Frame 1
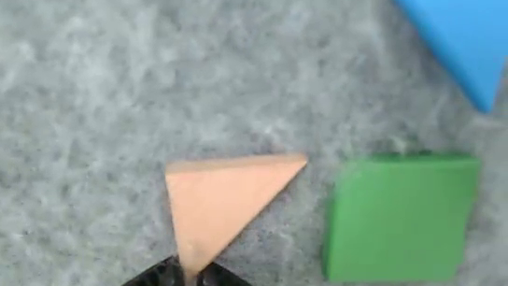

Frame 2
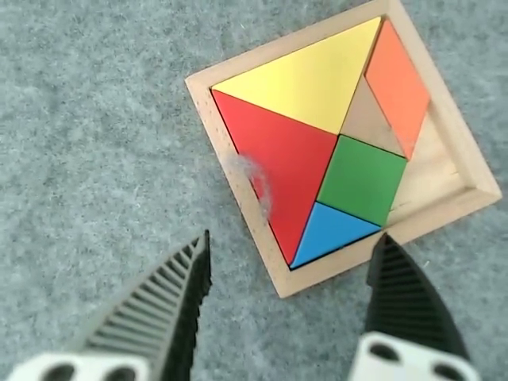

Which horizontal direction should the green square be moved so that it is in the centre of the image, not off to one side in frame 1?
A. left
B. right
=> A. left
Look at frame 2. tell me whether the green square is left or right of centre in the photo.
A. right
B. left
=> A. right
